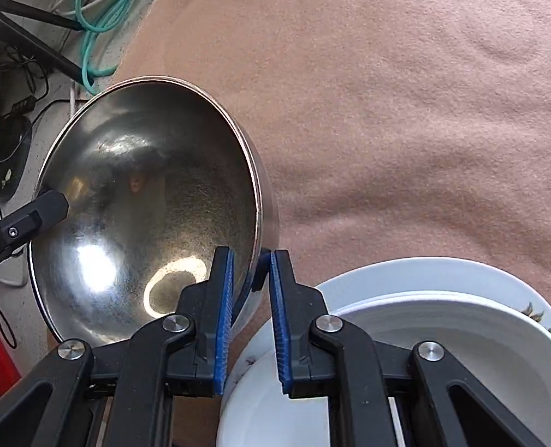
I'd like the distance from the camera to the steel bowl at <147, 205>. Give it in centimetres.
17.8 centimetres.
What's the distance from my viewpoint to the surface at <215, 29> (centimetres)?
22.8 centimetres.
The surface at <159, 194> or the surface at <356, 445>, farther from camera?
The surface at <159, 194>.
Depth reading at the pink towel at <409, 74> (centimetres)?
17.8 centimetres.
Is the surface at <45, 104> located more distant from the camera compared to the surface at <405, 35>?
Yes.
